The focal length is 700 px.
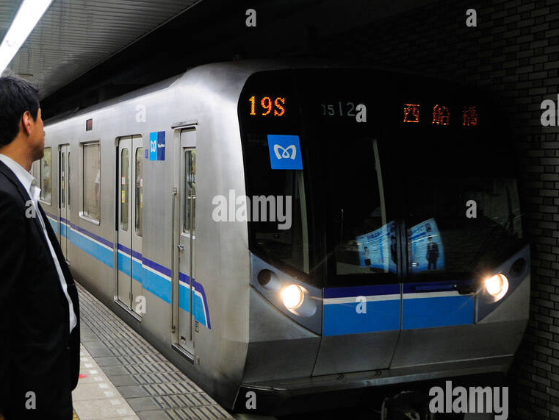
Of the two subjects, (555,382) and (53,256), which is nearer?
(53,256)

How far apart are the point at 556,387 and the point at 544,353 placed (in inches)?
10.1

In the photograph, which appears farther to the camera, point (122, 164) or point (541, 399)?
point (122, 164)

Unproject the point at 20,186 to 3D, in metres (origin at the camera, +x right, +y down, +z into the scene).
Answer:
(-0.81, -0.07, 2.18)

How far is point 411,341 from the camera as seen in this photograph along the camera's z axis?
4482 mm

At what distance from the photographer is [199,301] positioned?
15.2ft

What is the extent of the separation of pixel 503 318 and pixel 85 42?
6.16 m

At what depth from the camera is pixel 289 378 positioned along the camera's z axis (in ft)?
13.9

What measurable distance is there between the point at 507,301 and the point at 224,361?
198cm

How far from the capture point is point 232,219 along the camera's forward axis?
4.15 meters

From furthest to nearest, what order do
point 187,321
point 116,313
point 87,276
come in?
1. point 87,276
2. point 116,313
3. point 187,321

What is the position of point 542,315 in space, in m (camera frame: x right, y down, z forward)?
(1.98, 0.80, 5.34)

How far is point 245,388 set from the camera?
13.6 feet

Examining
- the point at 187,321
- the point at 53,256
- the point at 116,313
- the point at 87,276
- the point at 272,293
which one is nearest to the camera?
the point at 53,256

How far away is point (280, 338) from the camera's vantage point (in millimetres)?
4096

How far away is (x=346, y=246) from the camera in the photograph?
168 inches

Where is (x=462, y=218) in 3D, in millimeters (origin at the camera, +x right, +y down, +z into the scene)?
(1211, 62, 4706)

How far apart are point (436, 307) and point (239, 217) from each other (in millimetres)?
1434

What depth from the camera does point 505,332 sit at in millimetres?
4862

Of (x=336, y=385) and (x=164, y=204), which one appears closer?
(x=336, y=385)

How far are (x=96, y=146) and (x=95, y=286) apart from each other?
1706mm

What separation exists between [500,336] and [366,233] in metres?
1.32

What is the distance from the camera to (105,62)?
11597 mm
